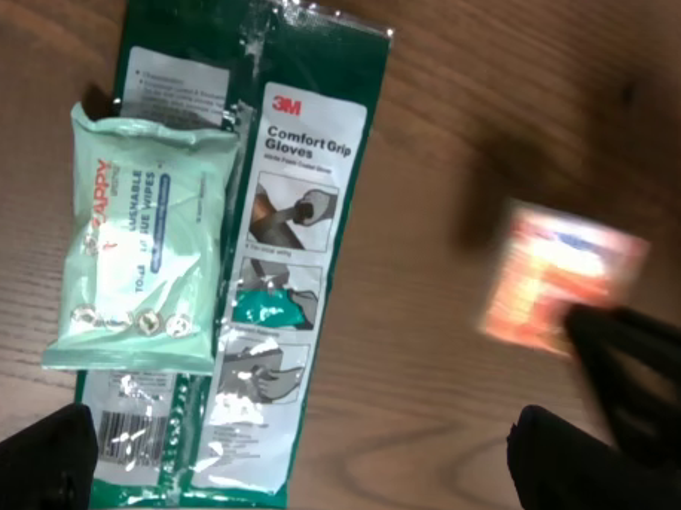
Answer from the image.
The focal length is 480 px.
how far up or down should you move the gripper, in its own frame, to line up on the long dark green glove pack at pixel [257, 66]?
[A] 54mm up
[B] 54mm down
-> [A]
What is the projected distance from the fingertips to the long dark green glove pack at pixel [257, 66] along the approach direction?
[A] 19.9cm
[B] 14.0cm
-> [A]
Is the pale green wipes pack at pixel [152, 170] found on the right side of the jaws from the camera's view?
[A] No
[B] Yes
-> [A]
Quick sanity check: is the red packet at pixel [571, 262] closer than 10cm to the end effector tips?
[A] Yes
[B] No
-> [B]
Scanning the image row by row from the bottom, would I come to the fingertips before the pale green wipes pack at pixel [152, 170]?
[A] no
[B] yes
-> [B]
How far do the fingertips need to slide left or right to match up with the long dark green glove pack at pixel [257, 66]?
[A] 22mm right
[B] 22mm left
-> [B]
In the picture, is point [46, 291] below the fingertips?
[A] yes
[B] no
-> [B]
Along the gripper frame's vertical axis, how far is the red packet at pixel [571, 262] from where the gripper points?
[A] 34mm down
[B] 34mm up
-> [A]
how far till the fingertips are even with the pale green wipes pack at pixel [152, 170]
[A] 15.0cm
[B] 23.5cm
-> [A]
